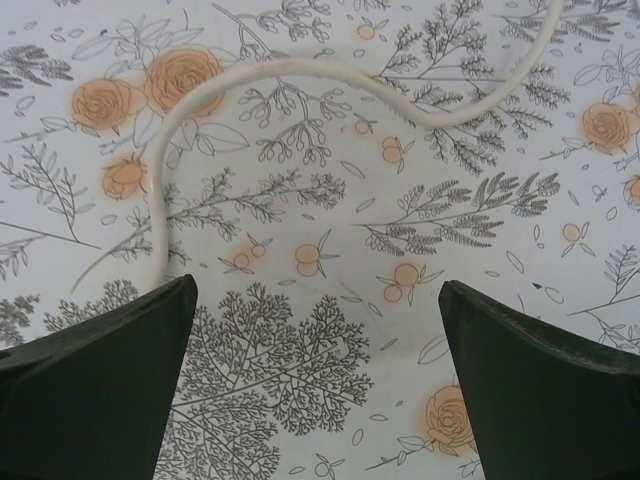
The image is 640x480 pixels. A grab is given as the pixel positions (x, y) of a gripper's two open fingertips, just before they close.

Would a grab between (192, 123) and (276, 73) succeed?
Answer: No

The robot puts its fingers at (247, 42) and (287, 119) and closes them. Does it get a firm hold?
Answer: Yes

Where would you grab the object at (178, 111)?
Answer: [[214, 57], [256, 139]]

